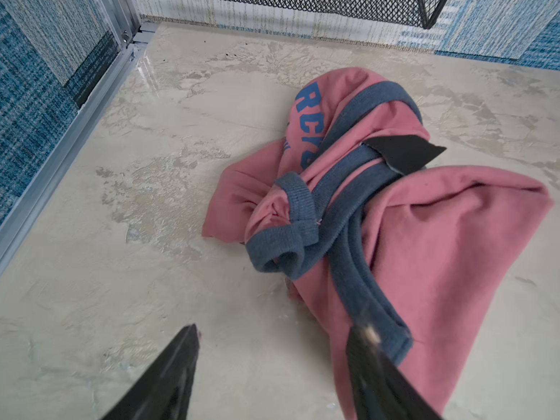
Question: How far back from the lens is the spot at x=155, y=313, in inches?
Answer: About 7.4 inches.

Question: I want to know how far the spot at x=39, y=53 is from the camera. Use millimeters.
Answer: About 267 millimeters.

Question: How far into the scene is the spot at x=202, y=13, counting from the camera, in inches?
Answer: About 14.6 inches.

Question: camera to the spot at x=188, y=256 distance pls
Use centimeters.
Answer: About 21.0 centimeters.

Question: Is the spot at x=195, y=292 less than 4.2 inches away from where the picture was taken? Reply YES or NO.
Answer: NO.

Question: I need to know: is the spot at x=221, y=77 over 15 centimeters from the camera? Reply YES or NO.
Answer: YES.

